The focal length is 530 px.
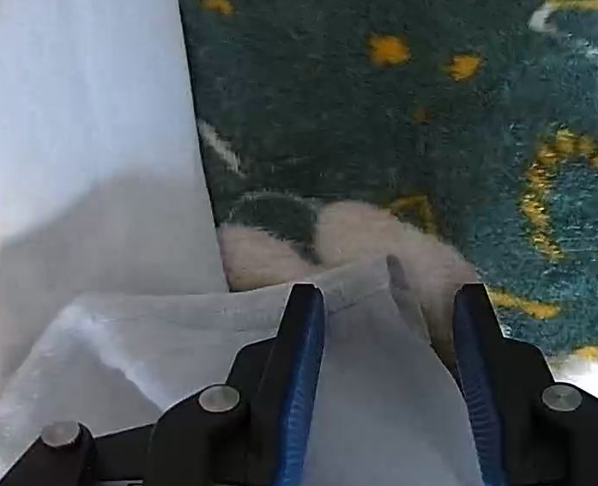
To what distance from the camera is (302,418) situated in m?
0.090

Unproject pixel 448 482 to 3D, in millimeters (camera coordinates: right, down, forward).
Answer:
(31, 54, 106)

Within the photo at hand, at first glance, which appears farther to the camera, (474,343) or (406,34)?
(406,34)

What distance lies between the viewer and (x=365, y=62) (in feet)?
0.431

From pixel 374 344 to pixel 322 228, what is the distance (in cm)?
3.3

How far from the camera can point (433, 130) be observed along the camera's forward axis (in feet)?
0.412

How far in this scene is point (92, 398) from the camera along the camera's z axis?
5.72 inches

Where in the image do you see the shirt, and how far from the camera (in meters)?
(26, 56), 0.161 meters

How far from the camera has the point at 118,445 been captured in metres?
0.080

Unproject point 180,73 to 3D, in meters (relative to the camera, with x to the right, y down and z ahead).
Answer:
(-0.037, -0.049, 0.151)

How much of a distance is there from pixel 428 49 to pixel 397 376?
8.1cm

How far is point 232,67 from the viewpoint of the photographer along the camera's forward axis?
146mm

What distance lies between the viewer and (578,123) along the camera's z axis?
113mm

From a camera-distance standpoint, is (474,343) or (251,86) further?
(251,86)

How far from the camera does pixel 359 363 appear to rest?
0.121 metres

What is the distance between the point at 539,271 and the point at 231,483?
0.086 meters

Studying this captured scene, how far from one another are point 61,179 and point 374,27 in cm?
10.6
